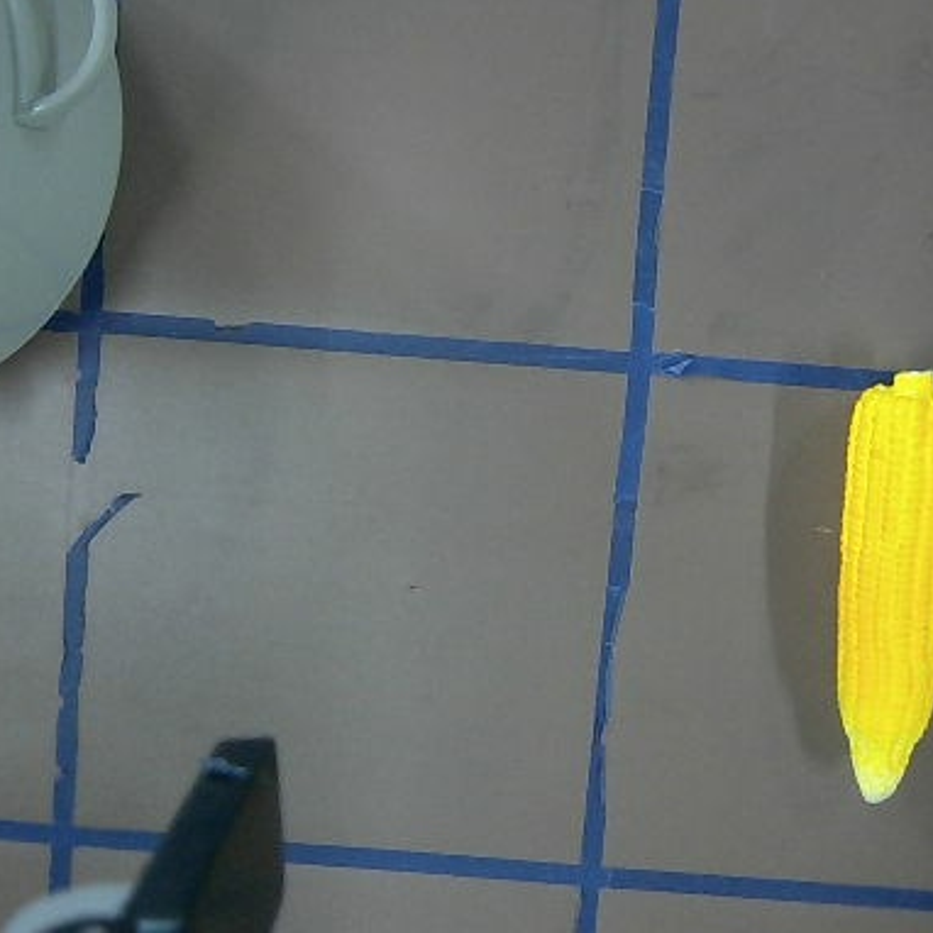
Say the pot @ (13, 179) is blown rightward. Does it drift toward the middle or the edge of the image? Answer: The middle
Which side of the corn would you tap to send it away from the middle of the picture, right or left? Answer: Left
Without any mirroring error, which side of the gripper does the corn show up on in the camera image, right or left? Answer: Right
